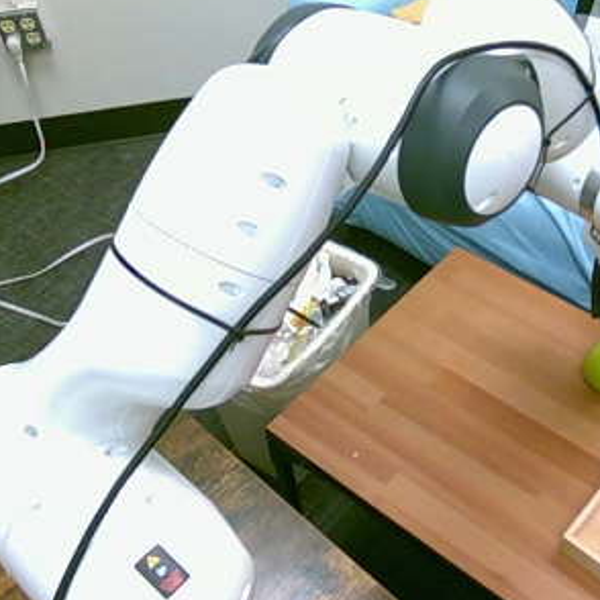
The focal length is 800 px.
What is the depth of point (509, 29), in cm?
54.2
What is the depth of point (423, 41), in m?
0.500
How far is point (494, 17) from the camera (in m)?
0.543
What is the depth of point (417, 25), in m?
0.522
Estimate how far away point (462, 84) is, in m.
0.469
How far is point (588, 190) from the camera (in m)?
0.833
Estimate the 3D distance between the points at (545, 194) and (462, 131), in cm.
44.5
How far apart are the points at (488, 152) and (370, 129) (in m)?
0.077
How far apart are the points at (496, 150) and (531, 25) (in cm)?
12.6
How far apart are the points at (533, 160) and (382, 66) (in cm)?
11.0
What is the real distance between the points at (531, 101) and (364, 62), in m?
0.106
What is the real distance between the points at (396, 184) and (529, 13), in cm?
15.5
